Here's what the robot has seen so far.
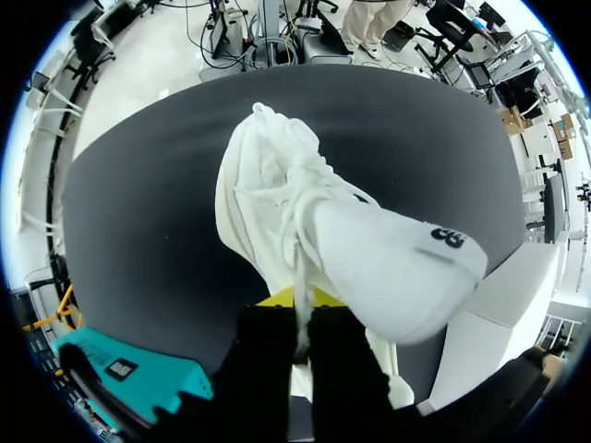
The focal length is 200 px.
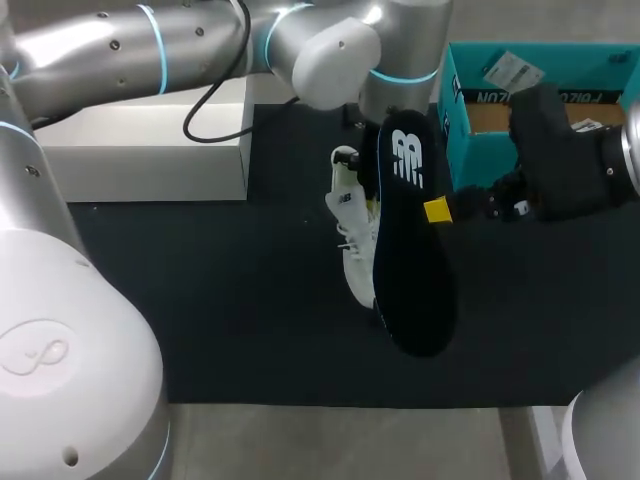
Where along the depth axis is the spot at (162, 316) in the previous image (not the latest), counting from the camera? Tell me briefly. Approximately 7.9 inches.
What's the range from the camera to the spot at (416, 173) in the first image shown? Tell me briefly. 9.0 inches or so.
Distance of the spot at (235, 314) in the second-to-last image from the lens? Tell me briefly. Depth: 8.2 inches.
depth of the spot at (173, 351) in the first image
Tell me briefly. Roughly 7.8 inches.
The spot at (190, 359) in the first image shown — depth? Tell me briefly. 7.8 inches.
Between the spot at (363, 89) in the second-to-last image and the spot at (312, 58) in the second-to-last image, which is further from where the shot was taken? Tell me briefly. I'd go with the spot at (312, 58) in the second-to-last image.
